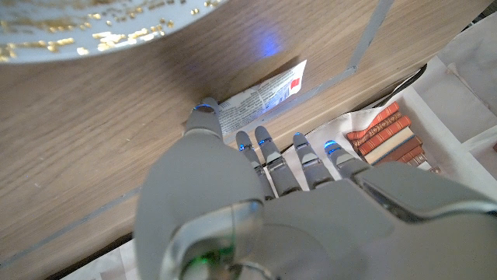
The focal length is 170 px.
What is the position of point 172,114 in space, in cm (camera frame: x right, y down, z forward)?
(-6.3, -2.6, 14.2)

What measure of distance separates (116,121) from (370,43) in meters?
0.24

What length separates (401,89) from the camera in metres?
0.34

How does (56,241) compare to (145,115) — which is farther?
(56,241)

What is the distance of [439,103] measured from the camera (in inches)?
14.53

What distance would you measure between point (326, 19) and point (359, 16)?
0.117 feet

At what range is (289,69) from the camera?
6.24 inches

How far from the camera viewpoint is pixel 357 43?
17.0 centimetres

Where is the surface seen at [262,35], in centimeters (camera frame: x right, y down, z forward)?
(0.9, -7.0, 11.5)

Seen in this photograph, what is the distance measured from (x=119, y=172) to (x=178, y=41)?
152mm

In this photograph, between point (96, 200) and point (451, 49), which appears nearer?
point (96, 200)

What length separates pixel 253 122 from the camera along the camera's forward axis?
0.22 m

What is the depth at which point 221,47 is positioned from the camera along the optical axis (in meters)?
0.11

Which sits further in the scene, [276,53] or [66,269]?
[66,269]

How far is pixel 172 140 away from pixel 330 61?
17.9 cm

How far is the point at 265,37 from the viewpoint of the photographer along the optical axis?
117 mm

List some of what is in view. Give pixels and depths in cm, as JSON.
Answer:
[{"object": "white printed pack", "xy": [263, 92], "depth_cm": 15.1}]

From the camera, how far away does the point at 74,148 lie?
0.417 ft
